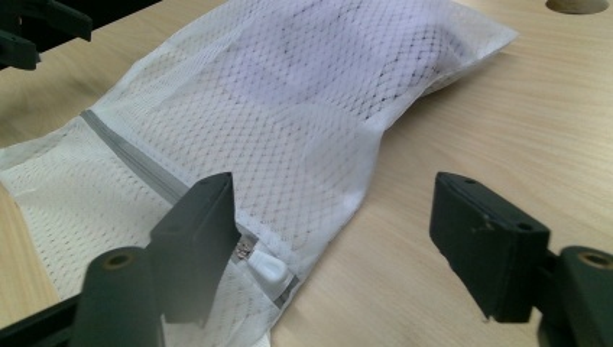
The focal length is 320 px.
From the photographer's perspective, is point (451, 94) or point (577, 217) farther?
point (451, 94)

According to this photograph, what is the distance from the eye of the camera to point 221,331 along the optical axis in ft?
0.48

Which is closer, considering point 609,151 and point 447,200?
point 447,200

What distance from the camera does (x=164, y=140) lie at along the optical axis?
247 mm

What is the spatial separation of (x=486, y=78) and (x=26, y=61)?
39.5 cm

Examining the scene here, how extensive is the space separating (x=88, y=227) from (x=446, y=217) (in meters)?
0.21

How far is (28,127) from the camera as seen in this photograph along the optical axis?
31.8 centimetres

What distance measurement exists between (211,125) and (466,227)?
20.4 centimetres

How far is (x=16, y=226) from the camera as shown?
22.2cm

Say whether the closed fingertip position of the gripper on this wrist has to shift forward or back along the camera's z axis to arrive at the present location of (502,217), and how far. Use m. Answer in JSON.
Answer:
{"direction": "back", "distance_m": 0.041}

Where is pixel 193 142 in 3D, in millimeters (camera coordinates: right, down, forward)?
(-84, -23, 235)

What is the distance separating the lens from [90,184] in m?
0.23

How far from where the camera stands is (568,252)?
0.06 meters

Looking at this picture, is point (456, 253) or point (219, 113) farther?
point (219, 113)

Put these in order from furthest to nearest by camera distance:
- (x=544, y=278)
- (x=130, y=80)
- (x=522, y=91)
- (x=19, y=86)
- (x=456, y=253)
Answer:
(x=19, y=86) → (x=130, y=80) → (x=522, y=91) → (x=456, y=253) → (x=544, y=278)

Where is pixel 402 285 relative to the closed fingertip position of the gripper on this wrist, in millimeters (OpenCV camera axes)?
(38, 48, 39)

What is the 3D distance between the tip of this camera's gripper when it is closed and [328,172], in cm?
8.2

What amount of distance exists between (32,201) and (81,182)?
0.136ft

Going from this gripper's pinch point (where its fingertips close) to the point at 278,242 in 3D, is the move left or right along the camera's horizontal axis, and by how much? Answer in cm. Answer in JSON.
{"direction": "left", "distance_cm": 2.4}

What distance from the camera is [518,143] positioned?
19.5 cm

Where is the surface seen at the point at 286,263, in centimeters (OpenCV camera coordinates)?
(-1.0, 4.7, 16.1)

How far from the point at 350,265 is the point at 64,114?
0.34 m

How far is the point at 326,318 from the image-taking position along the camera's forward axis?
147mm

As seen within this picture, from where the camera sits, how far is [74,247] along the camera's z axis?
0.644ft

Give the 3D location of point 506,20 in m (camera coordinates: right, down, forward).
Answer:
(0.188, -0.143, 0.293)

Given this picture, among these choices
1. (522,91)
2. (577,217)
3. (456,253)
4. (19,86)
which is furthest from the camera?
(19,86)

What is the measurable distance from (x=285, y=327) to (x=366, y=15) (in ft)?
0.68
